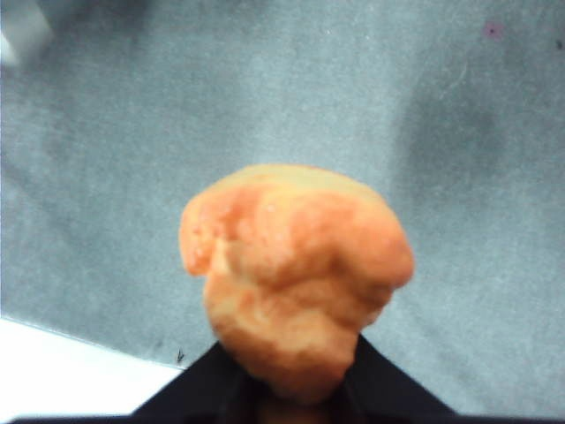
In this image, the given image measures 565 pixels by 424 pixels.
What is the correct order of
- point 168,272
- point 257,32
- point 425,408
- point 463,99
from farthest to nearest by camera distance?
point 168,272 → point 257,32 → point 463,99 → point 425,408

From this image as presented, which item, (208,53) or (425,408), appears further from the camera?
(208,53)

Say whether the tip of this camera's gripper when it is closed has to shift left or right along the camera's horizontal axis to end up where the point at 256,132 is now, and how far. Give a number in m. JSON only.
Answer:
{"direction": "left", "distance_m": 0.023}

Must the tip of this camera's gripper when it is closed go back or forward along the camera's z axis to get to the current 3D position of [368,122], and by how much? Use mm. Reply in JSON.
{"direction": "forward", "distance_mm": 128}

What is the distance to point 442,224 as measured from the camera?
24.6cm

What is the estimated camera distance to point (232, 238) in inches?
3.02

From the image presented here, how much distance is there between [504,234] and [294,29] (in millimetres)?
182

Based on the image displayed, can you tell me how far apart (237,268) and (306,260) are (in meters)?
0.013

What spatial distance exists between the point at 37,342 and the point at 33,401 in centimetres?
5.0

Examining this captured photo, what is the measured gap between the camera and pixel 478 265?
243mm

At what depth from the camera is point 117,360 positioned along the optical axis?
0.298m

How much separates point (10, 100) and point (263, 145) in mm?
204

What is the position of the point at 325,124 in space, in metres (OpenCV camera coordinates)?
(0.023, -0.056, 0.257)

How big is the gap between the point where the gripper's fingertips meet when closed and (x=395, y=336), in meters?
0.157

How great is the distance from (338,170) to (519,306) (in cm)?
13.6

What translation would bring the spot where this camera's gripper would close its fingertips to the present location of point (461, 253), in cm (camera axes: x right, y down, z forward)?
(10.4, -0.3, 12.2)

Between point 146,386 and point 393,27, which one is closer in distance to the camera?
point 393,27

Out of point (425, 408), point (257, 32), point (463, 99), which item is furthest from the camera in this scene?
point (257, 32)

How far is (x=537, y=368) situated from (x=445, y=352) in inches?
2.08

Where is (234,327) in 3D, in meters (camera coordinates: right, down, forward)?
(-0.010, 0.022, 0.074)

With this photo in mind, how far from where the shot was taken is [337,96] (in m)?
0.254

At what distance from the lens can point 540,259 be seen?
235 mm

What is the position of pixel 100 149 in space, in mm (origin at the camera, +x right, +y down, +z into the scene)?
(-138, -45, 292)

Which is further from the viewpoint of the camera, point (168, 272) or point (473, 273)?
point (168, 272)

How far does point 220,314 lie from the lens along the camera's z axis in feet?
0.246

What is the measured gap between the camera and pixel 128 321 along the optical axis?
29.5cm

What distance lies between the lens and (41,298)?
12.17 inches
